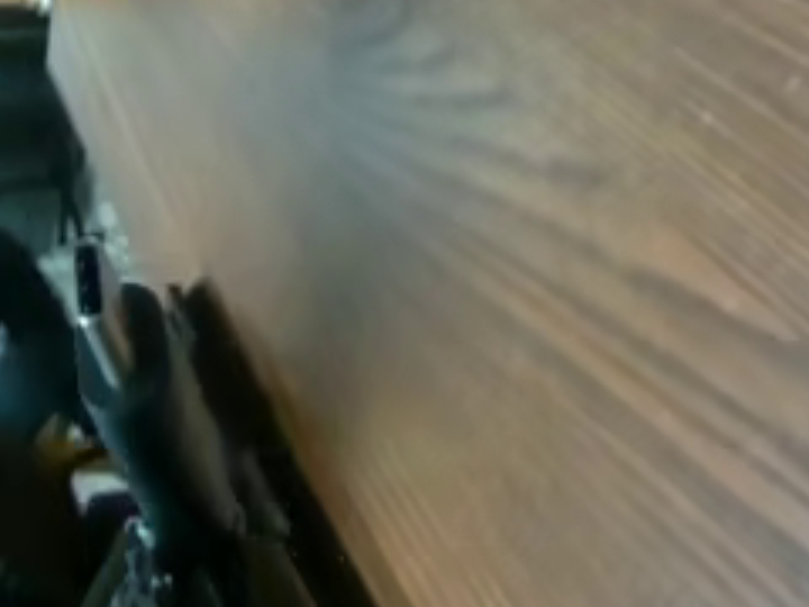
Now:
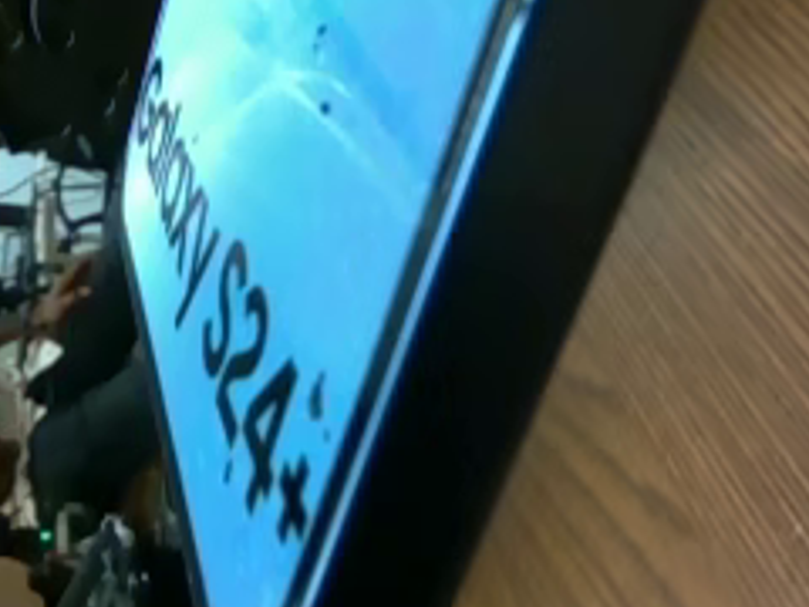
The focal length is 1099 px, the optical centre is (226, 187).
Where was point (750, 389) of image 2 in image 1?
[640, 14]
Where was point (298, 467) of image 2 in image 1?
moved
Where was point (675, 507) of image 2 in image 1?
[584, 164]
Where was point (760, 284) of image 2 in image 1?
out of view
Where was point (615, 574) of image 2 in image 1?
[533, 261]
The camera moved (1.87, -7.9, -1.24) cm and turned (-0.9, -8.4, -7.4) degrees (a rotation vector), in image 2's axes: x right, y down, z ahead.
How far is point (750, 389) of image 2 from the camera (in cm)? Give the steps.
Same point in image 1: (640, 14)
Lens distortion: small
Corrected for the turn = (640, 14) rotated by (0.9, 8.4, 7.4) degrees = (859, 53)
Disparity in y = 53 - 389 = -336 px
Pixels from centre = 53 - 187 = -134 px
Depth = (focal length * move down - pixels from centre * move ahead) / disparity = (1099 * (-7.9) - (-134) * (-1.24)) / (-336) = (-8682.1 - 166.16) / (-336) = -8848.26 / (-336) = 26.3 cm
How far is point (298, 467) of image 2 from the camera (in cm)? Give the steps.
Same point in image 1: it moved, so can't triangulate
Depth: about 7.1 cm
